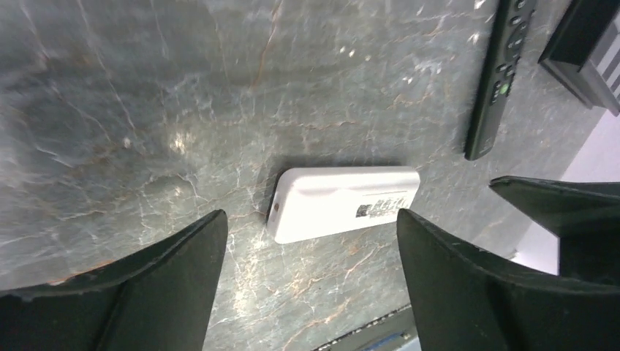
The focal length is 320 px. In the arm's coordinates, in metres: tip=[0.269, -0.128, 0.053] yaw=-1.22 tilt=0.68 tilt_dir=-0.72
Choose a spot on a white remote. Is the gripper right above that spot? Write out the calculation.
White remote: pixel (329, 197)
Where the gripper would land: (264, 173)
Gap right in the image ≈ 0.033 m
Gap up in the image ≈ -0.020 m
Image right, in the arm's axes = (cos(yaw), sin(yaw)) = (cos(-1.22), sin(-1.22)) = (0.344, -0.939)
Image up, in the arm's axes = (-sin(yaw), cos(yaw)) = (0.939, 0.344)
Move = gap right × image right + gap up × image up = 0.033 × (0.344, -0.939) + (-0.020) × (0.939, 0.344) = (-0.007, -0.038) m
Target = tip + move = (0.269, -0.128) + (-0.007, -0.038) = (0.262, -0.166) m
Distance to move = √((-0.007)² + (-0.038)²) = 0.039 m
Lined up (within 0.02 m)? 0.039 ≥ 0.02, so no
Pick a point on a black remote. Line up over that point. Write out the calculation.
Black remote: pixel (499, 73)
Where the gripper would land: (264, 173)
Gap right in the image ≈ 0.214 m
Gap up in the image ≈ 0.027 m
Image right, in the arm's axes = (cos(yaw), sin(yaw)) = (cos(-1.22), sin(-1.22)) = (0.344, -0.939)
Image up, in the arm's axes = (-sin(yaw), cos(yaw)) = (0.939, 0.344)
Move = gap right × image right + gap up × image up = 0.214 × (0.344, -0.939) + 0.027 × (0.939, 0.344) = (0.099, -0.192) m
Target = tip + move = (0.269, -0.128) + (0.099, -0.192) = (0.368, -0.320) m
Distance to move = √(0.099² + (-0.192)²) = 0.216 m
Lined up to begin with (within 0.02 m)? 0.216 ≥ 0.02, so no
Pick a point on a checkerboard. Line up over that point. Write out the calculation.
Checkerboard: pixel (585, 36)
Where the gripper would land: (264, 173)
Gap right in the image ≈ 0.329 m
Gap up in the image ≈ 0.046 m
Image right, in the arm's axes = (cos(yaw), sin(yaw)) = (cos(-1.22), sin(-1.22)) = (0.344, -0.939)
Image up, in the arm's axes = (-sin(yaw), cos(yaw)) = (0.939, 0.344)
Move = gap right × image right + gap up × image up = 0.329 × (0.344, -0.939) + 0.046 × (0.939, 0.344) = (0.156, -0.293) m
Target = tip + move = (0.269, -0.128) + (0.156, -0.293) = (0.425, -0.421) m
Distance to move = √(0.156² + (-0.293)²) = 0.332 m
Lined up to begin with (within 0.02 m)? 0.332 ≥ 0.02, so no
